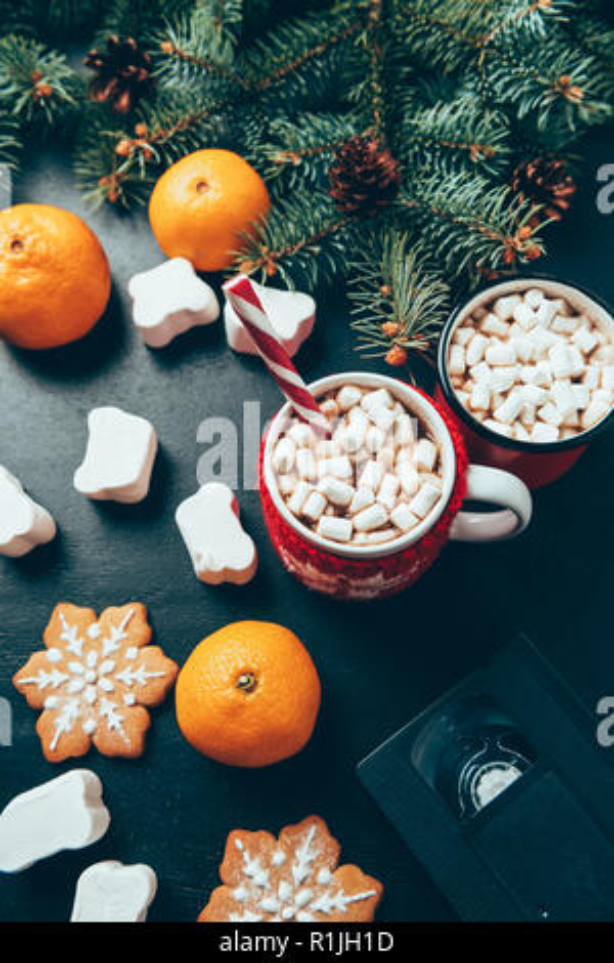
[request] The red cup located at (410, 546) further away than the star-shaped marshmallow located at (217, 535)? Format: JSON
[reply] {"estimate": false}
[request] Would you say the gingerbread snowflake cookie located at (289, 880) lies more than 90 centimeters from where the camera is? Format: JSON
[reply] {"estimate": false}
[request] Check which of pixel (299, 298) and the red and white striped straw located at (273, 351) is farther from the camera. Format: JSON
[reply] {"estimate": "pixel (299, 298)"}
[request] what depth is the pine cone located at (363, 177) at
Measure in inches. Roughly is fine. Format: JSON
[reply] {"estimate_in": 22}
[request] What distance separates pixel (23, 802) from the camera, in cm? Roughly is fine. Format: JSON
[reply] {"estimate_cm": 56}
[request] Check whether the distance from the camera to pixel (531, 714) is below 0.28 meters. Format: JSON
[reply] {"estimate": false}
